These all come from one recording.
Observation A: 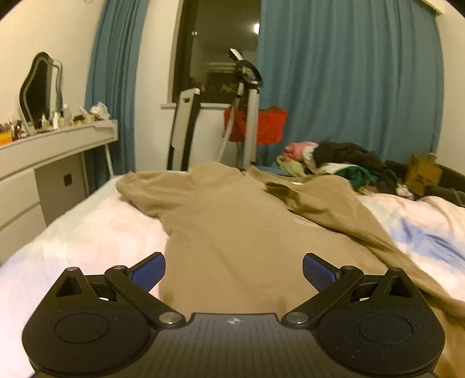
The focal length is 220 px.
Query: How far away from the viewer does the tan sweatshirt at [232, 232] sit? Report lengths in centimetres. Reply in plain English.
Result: Its depth is about 31.7 cm.
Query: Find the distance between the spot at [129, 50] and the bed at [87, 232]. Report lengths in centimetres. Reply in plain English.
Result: 191.2 cm
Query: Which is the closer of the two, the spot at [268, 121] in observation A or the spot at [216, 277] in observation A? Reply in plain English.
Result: That would be the spot at [216, 277] in observation A.
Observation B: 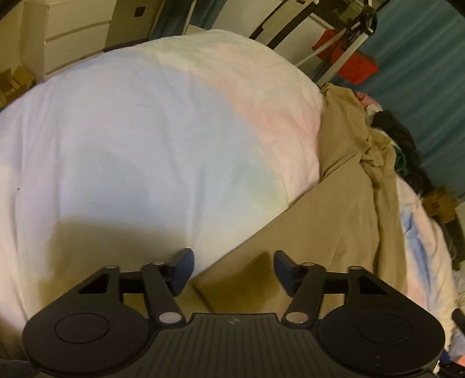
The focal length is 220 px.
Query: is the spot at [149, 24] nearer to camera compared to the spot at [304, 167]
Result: No.
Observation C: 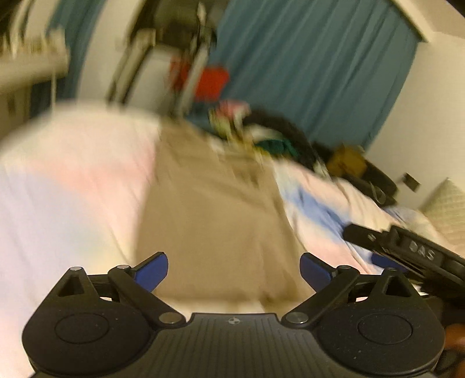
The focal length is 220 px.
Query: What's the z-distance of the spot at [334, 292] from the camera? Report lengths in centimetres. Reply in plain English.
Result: Around 7.1 cm.
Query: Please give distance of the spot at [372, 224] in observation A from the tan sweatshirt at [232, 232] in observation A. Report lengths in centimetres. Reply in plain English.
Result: Estimated: 27.2 cm.
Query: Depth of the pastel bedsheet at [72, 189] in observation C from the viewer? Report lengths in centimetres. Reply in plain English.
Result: 25.9 cm or so.
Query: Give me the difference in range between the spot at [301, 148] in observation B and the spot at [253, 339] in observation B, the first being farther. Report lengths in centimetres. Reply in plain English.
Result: Estimated 29.4 cm.
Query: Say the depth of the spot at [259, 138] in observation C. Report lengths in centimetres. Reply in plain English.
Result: The spot at [259, 138] in observation C sits about 116.4 cm away.
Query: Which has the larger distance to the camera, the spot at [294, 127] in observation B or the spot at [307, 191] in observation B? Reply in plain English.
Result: The spot at [294, 127] in observation B.
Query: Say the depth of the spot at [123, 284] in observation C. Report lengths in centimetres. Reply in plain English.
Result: Roughly 7.5 cm.
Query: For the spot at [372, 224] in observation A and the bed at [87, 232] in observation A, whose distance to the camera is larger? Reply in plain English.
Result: The spot at [372, 224] in observation A is the farther one.
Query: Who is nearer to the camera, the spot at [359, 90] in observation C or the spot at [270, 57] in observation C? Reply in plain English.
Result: It looks like the spot at [270, 57] in observation C is nearer.
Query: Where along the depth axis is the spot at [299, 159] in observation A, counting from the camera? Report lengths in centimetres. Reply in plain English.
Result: It's about 114.9 cm away.
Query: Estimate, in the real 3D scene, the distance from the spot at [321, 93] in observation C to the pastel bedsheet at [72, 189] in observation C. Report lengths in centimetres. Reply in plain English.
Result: I'd say 167.1 cm.
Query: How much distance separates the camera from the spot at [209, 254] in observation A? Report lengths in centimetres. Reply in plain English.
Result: It's about 26.9 cm away.
